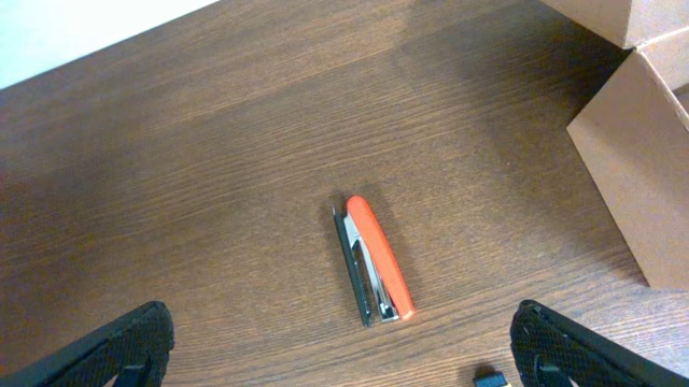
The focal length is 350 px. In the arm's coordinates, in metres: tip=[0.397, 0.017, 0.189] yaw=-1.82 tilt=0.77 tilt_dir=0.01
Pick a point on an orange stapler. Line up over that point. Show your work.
Orange stapler: at (360, 231)
Where the gripper would land: (398, 305)
Offset right in the image ≈ -0.029 m
Offset up in the image ≈ 0.056 m
Image right, in the arm's axes = (cos(yaw), sin(yaw)) = (cos(-1.82), sin(-1.82)) = (-0.247, -0.969)
Image up, in the arm's axes = (-sin(yaw), cos(yaw)) = (0.969, -0.247)
Move = offset right * image right + offset up * image up = -0.029 * (-0.247, -0.969) + 0.056 * (0.969, -0.247) = (0.061, 0.014) m
Target = tip + move = (0.397, 0.017) + (0.061, 0.014) = (0.458, 0.031) m
Length of the move = sqrt(0.061^2 + 0.014^2) = 0.063 m
Lined up already (within 0.02 m)? 0.063 >= 0.02, so no
